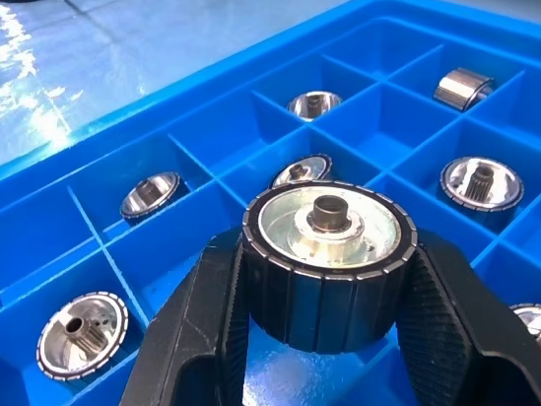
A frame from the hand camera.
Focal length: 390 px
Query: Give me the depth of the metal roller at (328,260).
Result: 7.5 centimetres
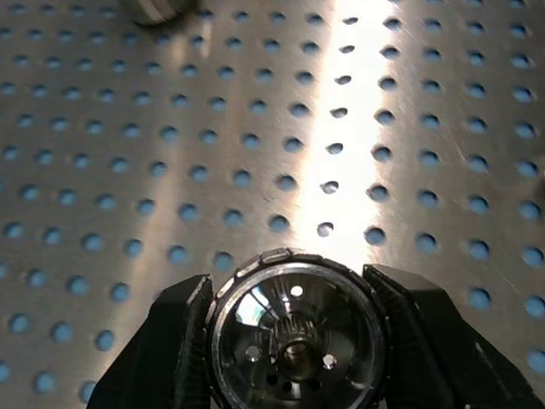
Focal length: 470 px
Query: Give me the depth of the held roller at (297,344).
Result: 9.0 centimetres
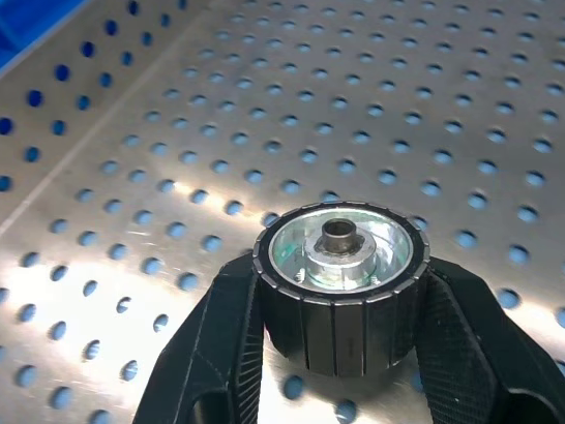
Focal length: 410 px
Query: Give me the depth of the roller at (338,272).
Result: 8.3 centimetres
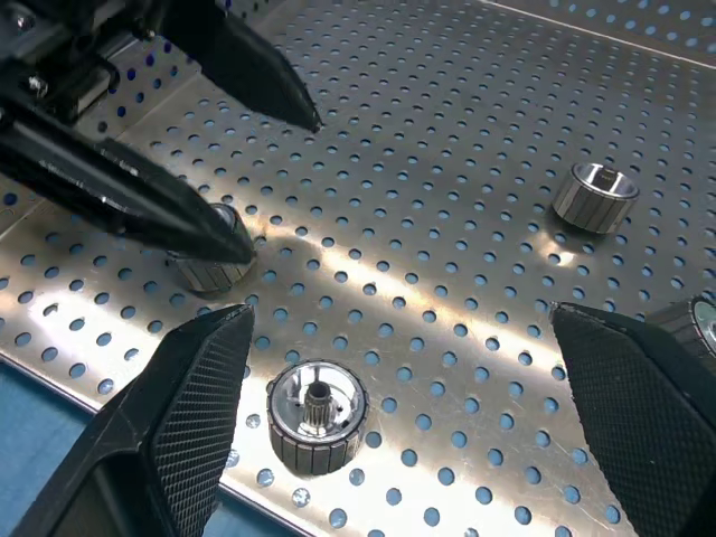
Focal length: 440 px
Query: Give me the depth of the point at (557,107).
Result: 30.6 centimetres
